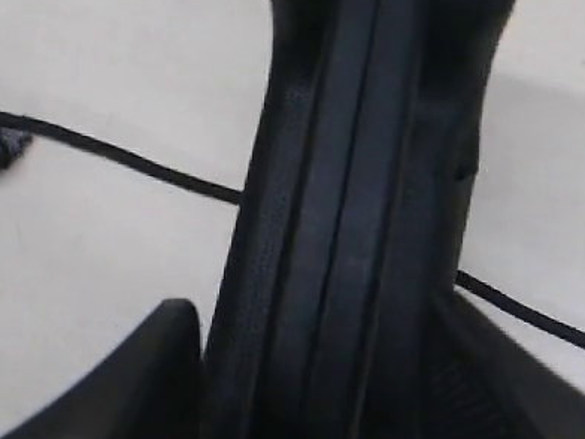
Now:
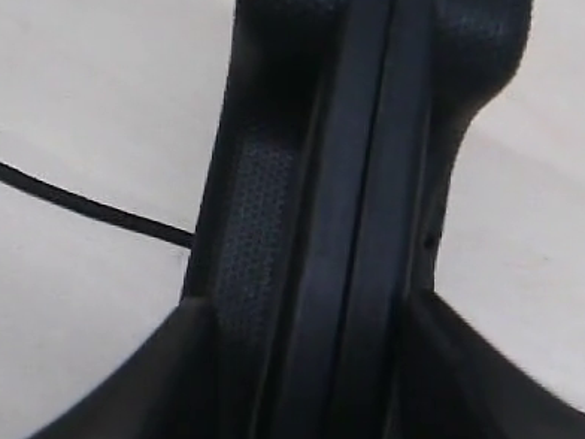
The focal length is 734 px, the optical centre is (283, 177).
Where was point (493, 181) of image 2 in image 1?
[584, 146]
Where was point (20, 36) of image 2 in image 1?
[139, 42]
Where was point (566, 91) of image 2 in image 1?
out of view
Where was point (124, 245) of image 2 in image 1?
[228, 218]
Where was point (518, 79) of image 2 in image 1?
out of view
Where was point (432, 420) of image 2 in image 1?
on the gripper
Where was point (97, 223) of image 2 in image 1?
[205, 199]
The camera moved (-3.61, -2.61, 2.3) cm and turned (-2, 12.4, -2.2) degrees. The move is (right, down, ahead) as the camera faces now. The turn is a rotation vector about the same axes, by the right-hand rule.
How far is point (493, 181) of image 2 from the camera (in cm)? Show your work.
Match in image 1: (584, 146)
Lens distortion: small
Without the rotation = (584, 146) rotated by (2, -12.4, 2.2) degrees = (413, 131)
Shift in x = 413 - 493 = -80 px
Pixels from centre = 413 - 283 = 130 px
Depth = (focal length * move right - pixels from centre * move ahead) / shift = (734 * (-3.61) - 130 * 2.3) / (-80) = (-2649.74 - 299) / (-80) = -2948.74 / (-80) = 36.9 cm
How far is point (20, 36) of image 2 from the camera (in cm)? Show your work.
Match in image 1: (139, 42)
Lens distortion: small
Without the rotation = (139, 42) rotated by (2, -12.4, 2.2) degrees = (-32, -4)
Shift in x = -32 - 20 = -52 px
Pixels from centre = -32 - 283 = -315 px
Depth = (focal length * move right - pixels from centre * move ahead) / shift = (734 * (-3.61) - (-315) * 2.3) / (-52) = (-2649.74 - (-724.5)) / (-52) = -1925.24 / (-52) = 37.0 cm
